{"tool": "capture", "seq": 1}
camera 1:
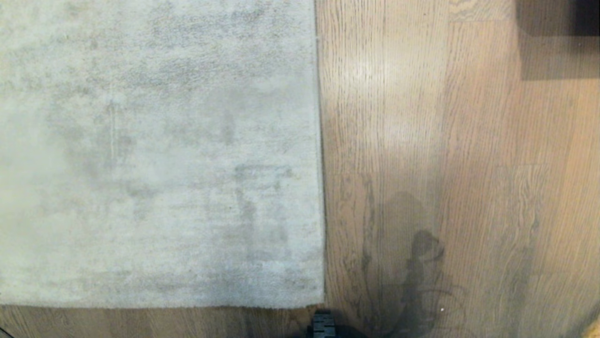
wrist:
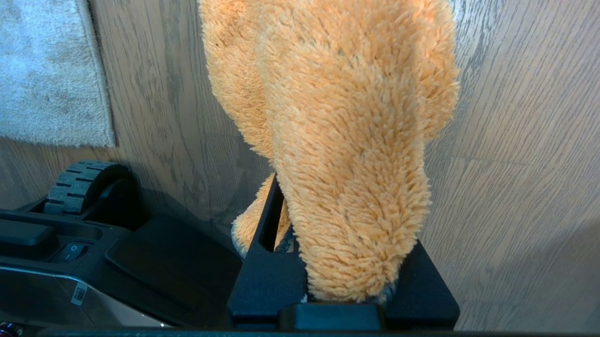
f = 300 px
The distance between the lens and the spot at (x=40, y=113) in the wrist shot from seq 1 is 45.1 cm.
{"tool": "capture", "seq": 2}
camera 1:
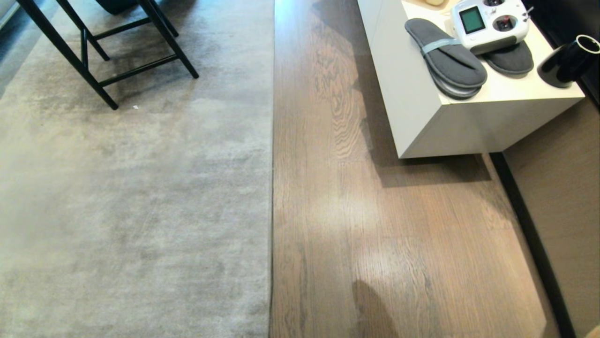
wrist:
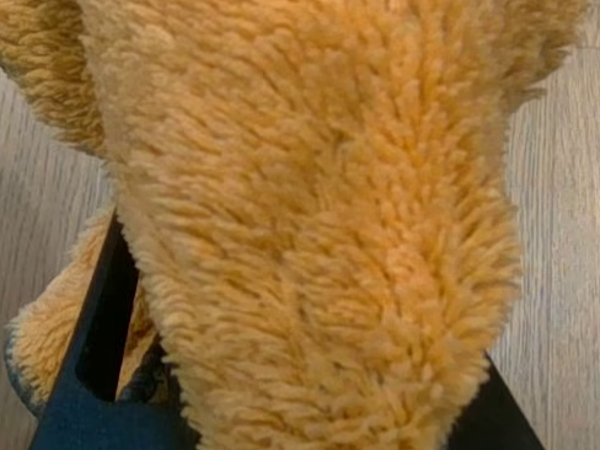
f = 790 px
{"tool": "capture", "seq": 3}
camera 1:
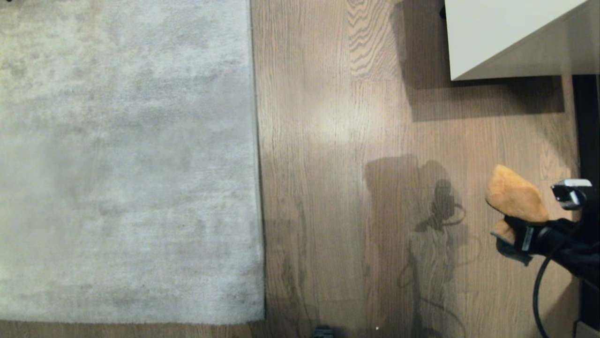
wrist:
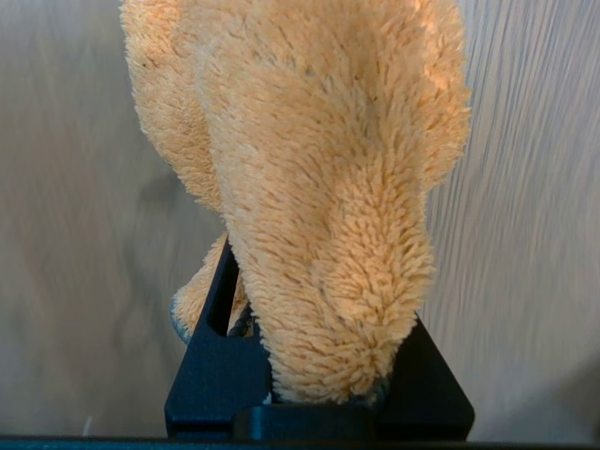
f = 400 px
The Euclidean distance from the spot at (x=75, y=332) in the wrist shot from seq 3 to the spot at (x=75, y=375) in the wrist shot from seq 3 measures 5.8 cm.
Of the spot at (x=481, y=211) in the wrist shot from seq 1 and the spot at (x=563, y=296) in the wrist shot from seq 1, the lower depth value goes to the spot at (x=481, y=211) in the wrist shot from seq 1.
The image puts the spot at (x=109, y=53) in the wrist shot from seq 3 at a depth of 25.4 cm.
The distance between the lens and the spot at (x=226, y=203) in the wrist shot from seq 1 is 53.1 cm.
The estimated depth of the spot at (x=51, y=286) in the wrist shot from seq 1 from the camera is 29.2 cm.
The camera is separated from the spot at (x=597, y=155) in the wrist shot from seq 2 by 70.7 cm.
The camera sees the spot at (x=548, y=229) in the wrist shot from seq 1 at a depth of 51.1 cm.
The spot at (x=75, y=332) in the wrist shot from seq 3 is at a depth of 35.7 cm.
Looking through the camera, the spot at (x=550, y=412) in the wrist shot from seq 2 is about 68.1 cm away.
